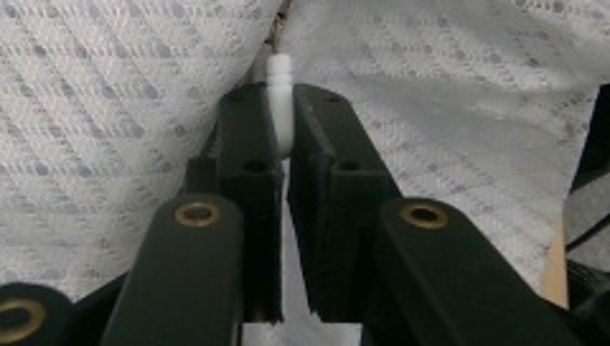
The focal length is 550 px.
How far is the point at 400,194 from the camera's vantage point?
8.3 cm

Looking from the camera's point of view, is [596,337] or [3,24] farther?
[3,24]

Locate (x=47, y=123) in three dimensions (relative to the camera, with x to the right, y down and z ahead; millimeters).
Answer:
(-58, -11, 118)

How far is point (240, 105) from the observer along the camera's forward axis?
0.352 ft

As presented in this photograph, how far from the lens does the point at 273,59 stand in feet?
0.403

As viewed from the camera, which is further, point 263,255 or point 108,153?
point 108,153

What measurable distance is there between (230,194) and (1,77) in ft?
0.229

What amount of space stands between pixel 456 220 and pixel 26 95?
0.310 feet

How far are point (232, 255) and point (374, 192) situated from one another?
0.078 ft

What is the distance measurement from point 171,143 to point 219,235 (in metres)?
0.063

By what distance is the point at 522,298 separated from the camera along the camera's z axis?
61 mm

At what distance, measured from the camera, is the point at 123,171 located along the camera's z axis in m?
0.124

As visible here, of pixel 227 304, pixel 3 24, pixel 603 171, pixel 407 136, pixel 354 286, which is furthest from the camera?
pixel 603 171

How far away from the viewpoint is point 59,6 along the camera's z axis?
0.116 metres

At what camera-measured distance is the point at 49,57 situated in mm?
117

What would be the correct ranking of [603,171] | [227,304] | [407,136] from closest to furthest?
[227,304], [407,136], [603,171]

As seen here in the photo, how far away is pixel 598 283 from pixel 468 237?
9.85 inches

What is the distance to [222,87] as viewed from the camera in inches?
4.91

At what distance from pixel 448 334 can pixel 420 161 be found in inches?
4.36

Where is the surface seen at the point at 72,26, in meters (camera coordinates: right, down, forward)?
(-0.052, -0.033, 0.117)

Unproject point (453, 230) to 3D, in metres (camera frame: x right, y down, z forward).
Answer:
(0.019, 0.007, 0.073)

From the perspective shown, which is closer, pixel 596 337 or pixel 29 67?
pixel 596 337

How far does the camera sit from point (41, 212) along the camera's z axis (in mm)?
119
